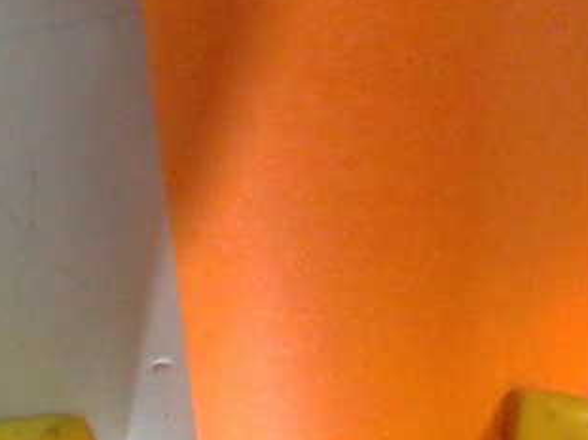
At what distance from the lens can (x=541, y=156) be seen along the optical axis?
0.099 metres

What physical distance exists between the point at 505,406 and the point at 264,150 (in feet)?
0.187

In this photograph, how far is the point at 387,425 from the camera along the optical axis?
4.16 inches

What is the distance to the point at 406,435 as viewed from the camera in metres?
0.108

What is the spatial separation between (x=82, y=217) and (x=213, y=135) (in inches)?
0.66

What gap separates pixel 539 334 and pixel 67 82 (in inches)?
2.98

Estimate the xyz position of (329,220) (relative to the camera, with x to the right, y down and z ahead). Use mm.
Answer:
(4, 0, 90)

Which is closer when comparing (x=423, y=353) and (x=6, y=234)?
(x=6, y=234)

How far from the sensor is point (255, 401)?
0.097 m

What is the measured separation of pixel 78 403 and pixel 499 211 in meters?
0.058

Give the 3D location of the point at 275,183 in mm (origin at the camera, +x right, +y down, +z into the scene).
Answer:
(-2, -4, 86)

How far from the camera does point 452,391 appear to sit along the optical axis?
0.108 metres

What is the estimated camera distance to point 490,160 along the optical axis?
96mm

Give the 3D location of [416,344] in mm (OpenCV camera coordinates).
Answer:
(16, 16, 102)

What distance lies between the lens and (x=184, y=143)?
81mm

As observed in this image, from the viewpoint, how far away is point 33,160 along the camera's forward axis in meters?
0.076

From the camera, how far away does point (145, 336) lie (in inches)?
3.53
